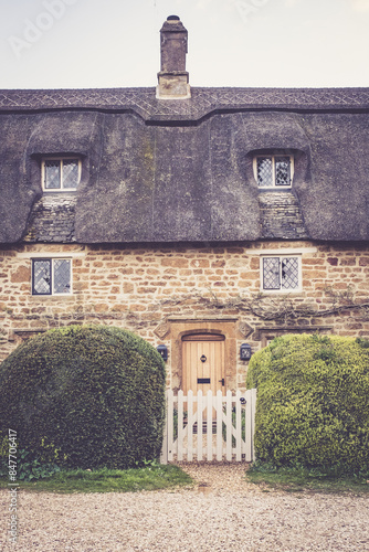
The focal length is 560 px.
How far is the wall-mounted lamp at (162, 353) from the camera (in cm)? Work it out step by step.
Edge pixels: (157, 345), (167, 361)
Real size ≈ 37.5 cm
Apparent size = √((167 - 157)² + (361 - 345)²) = 19 px
Depth = focal length × real size / apparent size = 560 × 37.5 / 19 = 1105.3 cm
